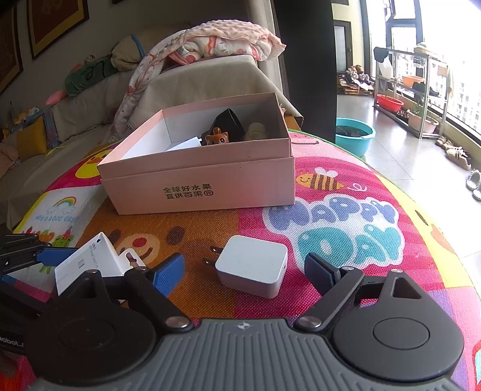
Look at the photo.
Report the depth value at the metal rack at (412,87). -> 136cm
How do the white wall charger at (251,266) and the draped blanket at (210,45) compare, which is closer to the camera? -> The white wall charger
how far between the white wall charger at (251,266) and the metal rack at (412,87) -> 219cm
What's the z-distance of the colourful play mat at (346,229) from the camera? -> 18cm
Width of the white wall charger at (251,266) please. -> 5cm
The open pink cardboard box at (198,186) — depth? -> 20cm
